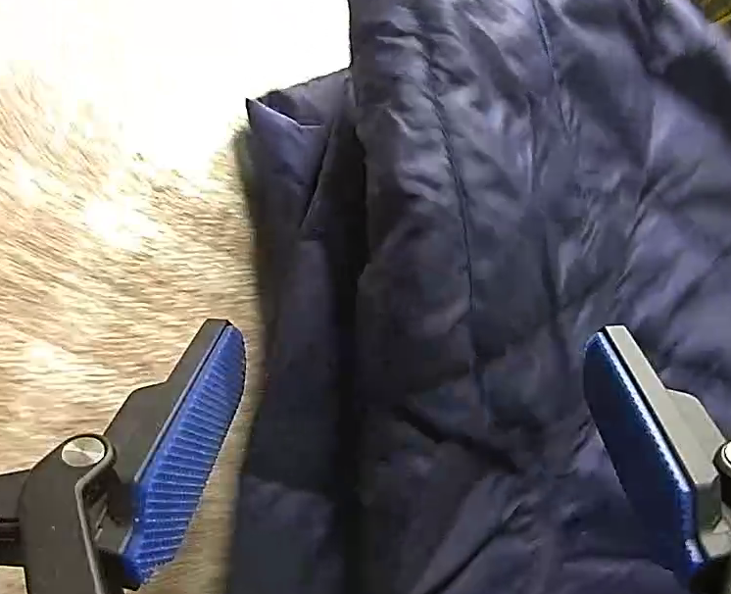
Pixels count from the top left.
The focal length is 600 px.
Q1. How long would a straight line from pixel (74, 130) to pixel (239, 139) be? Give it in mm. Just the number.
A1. 52

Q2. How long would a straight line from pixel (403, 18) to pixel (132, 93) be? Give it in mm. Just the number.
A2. 83

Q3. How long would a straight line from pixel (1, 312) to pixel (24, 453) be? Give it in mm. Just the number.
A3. 35

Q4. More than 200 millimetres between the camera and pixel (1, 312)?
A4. No.

